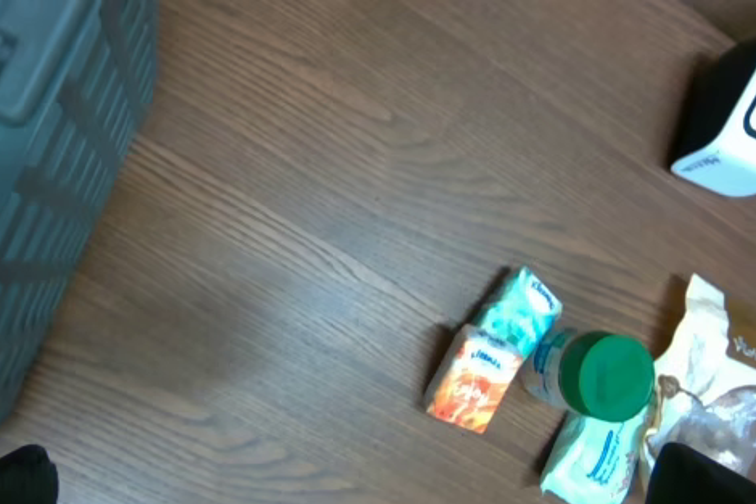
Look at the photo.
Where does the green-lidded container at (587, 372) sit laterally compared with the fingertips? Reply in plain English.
The lateral move that lines the hand up with the green-lidded container at (587, 372) is 0.183 meters right.
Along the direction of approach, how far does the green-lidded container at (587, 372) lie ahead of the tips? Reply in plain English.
The forward distance from the fingertips along the tool axis to the green-lidded container at (587, 372) is 0.242 meters.
